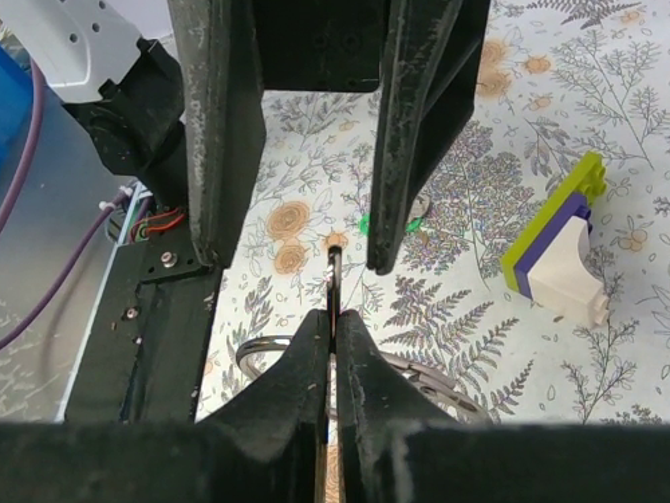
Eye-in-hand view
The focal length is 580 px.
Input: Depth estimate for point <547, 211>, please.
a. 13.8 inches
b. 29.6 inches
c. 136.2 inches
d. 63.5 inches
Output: a
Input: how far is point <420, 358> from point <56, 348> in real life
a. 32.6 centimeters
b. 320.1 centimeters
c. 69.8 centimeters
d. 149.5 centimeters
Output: a
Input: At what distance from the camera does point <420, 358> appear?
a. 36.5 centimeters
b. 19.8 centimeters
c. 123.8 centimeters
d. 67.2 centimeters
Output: a
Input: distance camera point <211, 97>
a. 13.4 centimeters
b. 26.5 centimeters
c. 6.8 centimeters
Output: a
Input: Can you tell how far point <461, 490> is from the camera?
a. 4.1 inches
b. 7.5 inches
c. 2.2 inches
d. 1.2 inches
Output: d
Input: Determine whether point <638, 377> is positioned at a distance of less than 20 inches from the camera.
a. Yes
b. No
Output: a
